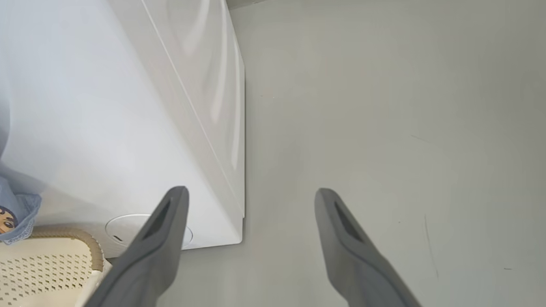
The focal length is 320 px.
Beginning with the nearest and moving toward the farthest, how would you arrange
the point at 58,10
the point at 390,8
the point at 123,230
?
the point at 58,10
the point at 123,230
the point at 390,8

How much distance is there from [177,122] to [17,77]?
10.8 cm

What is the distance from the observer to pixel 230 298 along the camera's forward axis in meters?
0.42

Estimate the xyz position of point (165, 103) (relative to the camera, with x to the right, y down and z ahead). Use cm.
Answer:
(-7.9, -3.6, 22.6)

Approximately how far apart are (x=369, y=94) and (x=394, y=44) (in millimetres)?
157

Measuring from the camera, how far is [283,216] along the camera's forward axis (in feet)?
1.57

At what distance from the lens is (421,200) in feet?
1.51

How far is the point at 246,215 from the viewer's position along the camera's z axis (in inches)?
19.20

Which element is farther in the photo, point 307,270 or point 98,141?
point 307,270

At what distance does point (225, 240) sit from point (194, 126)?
0.18 meters

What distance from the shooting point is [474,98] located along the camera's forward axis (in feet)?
1.82

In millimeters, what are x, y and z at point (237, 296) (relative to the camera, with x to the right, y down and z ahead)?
(-48, 186, 417)

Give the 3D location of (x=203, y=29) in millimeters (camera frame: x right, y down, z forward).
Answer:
(-85, -150, 378)

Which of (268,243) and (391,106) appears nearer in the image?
(268,243)

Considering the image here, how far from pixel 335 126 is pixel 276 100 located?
0.13m

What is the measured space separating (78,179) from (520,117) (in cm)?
60.7

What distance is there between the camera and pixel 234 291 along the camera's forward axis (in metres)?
0.42

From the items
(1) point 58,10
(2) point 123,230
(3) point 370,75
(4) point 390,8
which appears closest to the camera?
(1) point 58,10

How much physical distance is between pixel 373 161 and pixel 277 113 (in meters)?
0.20

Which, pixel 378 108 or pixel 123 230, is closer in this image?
pixel 123 230

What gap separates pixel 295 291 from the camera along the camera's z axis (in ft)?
1.35

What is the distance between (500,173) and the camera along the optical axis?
18.35 inches

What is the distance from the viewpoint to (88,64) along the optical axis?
18.0 cm
